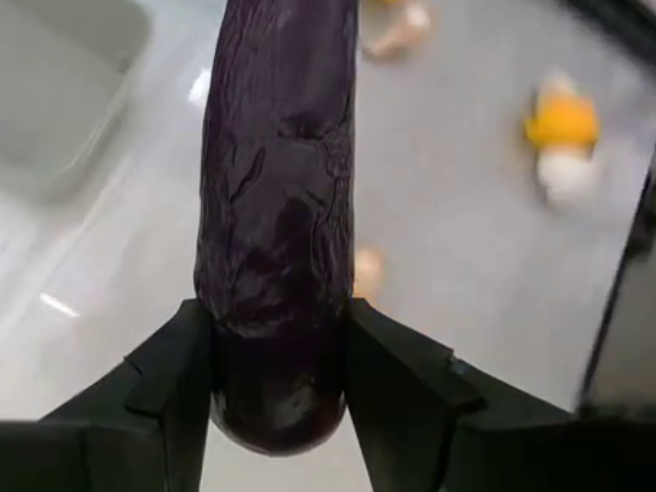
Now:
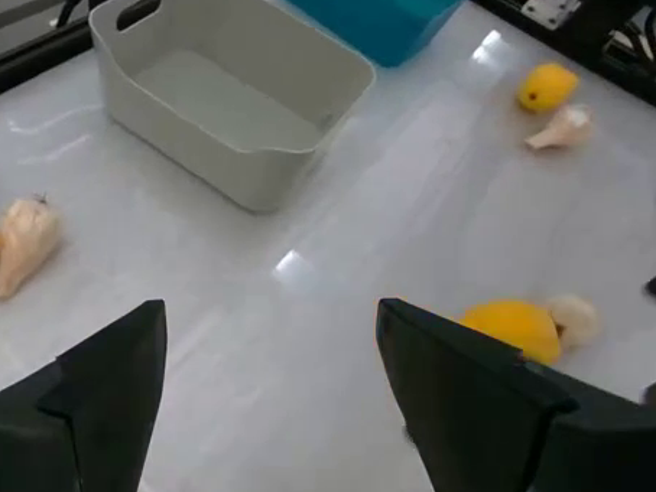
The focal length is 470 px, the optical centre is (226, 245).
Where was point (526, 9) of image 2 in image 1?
out of view
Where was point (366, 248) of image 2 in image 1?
[175, 219]
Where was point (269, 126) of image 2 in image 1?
[62, 75]
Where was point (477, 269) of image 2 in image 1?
hidden
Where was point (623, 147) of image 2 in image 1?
[474, 39]
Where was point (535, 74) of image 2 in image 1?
out of view
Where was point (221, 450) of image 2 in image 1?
hidden
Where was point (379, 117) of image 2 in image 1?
[201, 38]
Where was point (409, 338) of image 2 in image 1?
on the gripper
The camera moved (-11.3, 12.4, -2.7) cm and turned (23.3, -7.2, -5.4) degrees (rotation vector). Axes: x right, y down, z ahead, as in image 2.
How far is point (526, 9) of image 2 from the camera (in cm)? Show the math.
In image 1: out of view, so can't triangulate
Depth ≈ 62.5 cm
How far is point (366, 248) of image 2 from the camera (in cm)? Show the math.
In image 1: (175, 219)
Lens distortion: small
Without the rotation = (175, 219) rotated by (-23.3, 7.2, 5.4) degrees = (227, 415)
Disparity in y = 415 − 248 = 167 px
Pixels from centre = 415 − 245 = 170 px
Depth = (focal length × move down − pixels from centre × move ahead) ÷ disparity = (470 × 12.4 − 170 × (-2.7)) ÷ 167 = (5828 − (-459)) ÷ 167 = 6287 ÷ 167 = 37.6 cm
